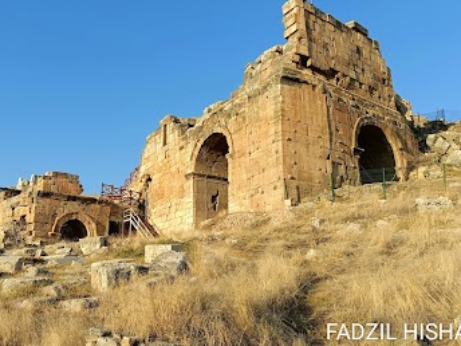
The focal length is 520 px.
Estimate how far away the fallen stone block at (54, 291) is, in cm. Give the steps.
Edges: (41, 291), (65, 291)
Actual span ≈ 28.9 cm
Span in pixels = 65 - 41 = 24 px
Depth = focal length · actual span / span in pixels = 520 · 28.9 / 24 = 626.2 cm
